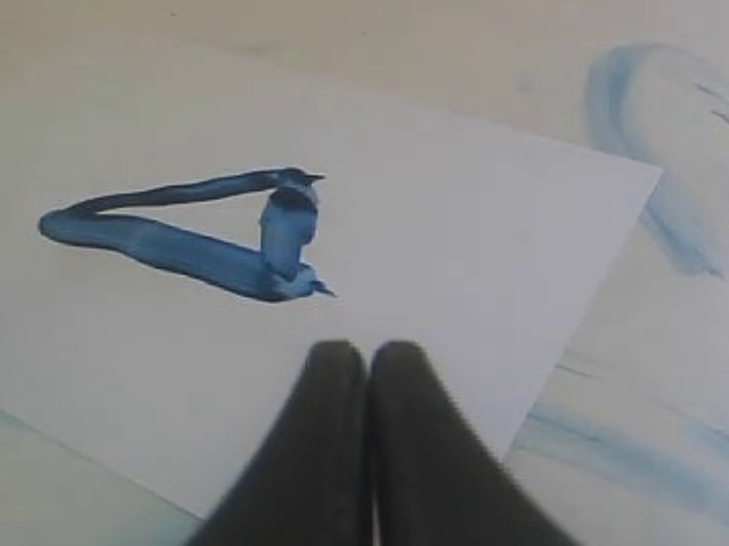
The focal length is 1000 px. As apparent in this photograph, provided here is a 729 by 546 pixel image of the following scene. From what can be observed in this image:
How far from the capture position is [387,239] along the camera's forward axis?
380 millimetres

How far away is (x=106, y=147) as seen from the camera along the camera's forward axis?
1.440ft

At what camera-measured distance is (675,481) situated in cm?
29.6

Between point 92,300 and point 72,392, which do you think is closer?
point 72,392

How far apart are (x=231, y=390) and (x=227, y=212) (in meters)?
0.092

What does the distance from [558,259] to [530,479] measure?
0.095 metres

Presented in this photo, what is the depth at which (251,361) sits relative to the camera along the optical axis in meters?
0.340

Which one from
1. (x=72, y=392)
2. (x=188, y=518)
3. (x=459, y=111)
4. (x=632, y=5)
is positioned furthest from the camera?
(x=632, y=5)

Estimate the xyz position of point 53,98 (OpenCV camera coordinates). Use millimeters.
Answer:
(-149, -83, 472)

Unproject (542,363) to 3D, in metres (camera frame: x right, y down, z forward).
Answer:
(0.057, 0.029, 0.330)

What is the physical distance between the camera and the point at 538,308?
349mm

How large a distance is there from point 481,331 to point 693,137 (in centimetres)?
14.1

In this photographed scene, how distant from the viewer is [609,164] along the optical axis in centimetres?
40.4

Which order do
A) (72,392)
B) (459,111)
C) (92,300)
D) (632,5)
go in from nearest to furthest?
(72,392) → (92,300) → (459,111) → (632,5)

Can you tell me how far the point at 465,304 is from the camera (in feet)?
1.155

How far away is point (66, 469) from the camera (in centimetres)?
31.4

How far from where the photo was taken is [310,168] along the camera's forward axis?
41.6 cm

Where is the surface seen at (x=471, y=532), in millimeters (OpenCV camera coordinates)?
(8, 20, 81)

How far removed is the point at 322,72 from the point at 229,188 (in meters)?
0.094

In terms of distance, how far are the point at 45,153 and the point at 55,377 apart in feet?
0.449

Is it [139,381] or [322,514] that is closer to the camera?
[322,514]

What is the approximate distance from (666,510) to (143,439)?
6.11 inches
